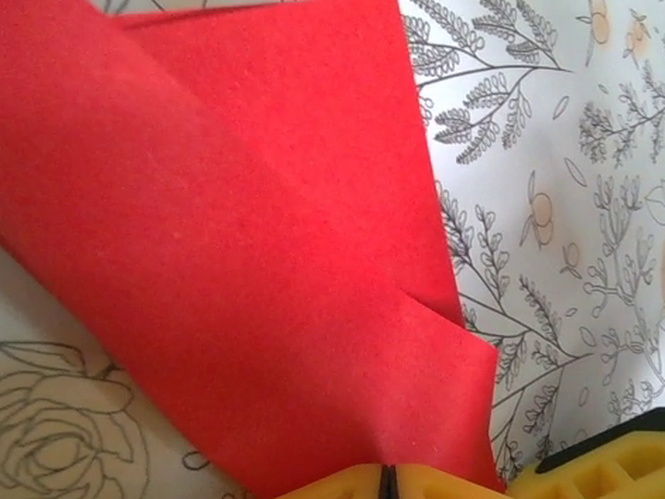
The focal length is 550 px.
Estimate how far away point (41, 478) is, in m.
0.06
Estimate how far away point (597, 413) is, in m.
0.17
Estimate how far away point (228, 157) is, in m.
0.07
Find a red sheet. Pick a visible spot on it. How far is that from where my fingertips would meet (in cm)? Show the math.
Where the fingertips would meet: at (389, 487), depth ≈ 9.4 cm
Red sheet: at (276, 257), depth ≈ 7.9 cm
Forward = object depth − fingertip depth = 7.9 − 9.4 = -1.5 cm
Right of the fingertips ≈ -1.7 cm
Down from the fingertips ≈ -3.8 cm
Straight-line distance = √(forward² + right² + down²) = √((-1.5)² + (-1.7)² + (-3.8)²) = 4.4 cm
